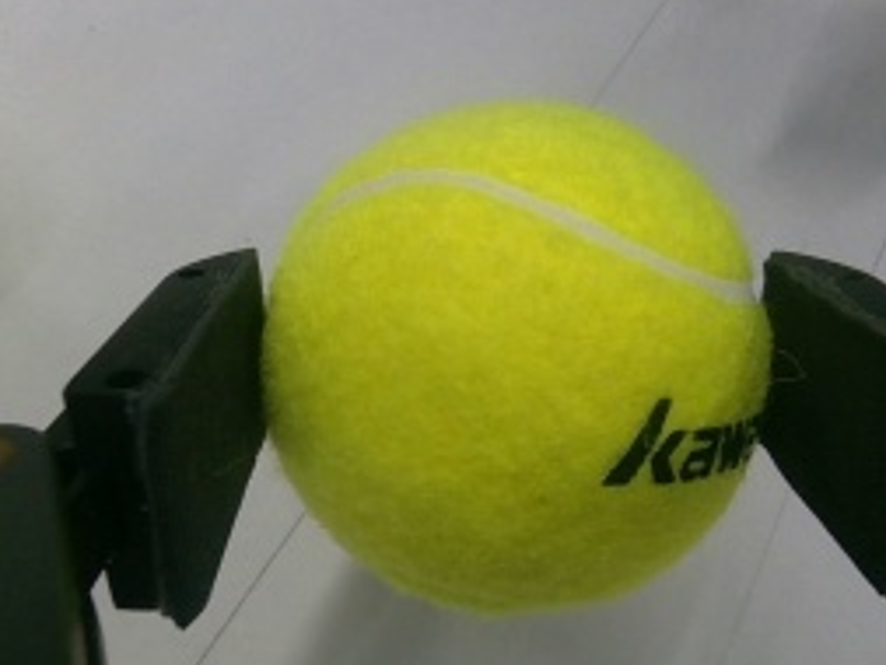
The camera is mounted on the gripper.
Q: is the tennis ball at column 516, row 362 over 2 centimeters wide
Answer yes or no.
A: yes
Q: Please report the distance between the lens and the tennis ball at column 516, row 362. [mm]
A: roughly 66 millimeters
